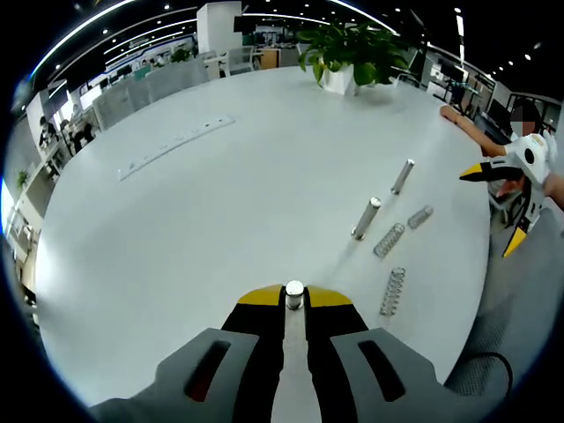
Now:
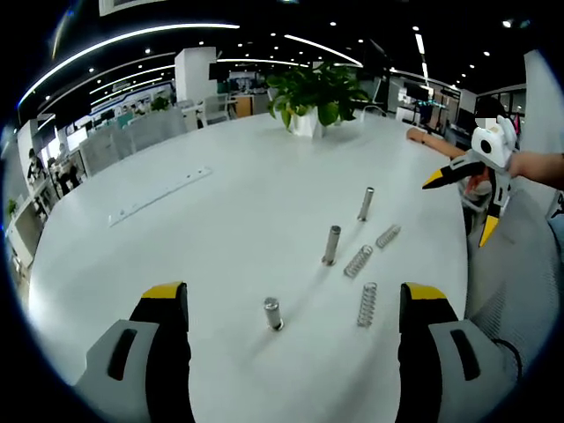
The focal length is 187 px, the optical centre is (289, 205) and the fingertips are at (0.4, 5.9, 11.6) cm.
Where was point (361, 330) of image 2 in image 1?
[383, 320]
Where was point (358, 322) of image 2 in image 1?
[381, 311]
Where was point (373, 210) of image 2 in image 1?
[407, 184]
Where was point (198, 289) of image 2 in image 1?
[213, 254]
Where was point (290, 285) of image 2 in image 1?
[314, 258]
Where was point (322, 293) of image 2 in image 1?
[349, 271]
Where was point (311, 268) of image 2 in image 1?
[339, 241]
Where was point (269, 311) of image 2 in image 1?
[291, 296]
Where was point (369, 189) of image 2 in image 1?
[409, 163]
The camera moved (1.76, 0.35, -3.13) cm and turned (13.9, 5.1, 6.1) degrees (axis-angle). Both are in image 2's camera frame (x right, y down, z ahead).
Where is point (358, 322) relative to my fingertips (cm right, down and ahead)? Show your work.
Match in image 1: (381, 311)
Lens distortion: too large to triangulate
Depth by eye ≈ 15.9 cm
Right of the camera ≈ 7.2 cm
Down from the camera ≈ 12.3 cm
Offset = (right, down, depth) - fingertips = (7.2, 12.3, 15.9) - (0.4, 5.9, 11.6) = (6.8, 6.4, 4.3) cm
Between the fingers? no
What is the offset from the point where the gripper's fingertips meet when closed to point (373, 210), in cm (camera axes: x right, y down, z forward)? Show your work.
Match in image 1: (407, 184)
Lens distortion: too large to triangulate
Depth by eye ≈ 31.7 cm
Right of the camera ≈ 15.2 cm
Down from the camera ≈ 0.8 cm
Offset = (right, down, depth) - fingertips = (15.2, 0.8, 31.7) - (0.4, 5.9, 11.6) = (14.8, -5.1, 20.1) cm
Between the fingers? no
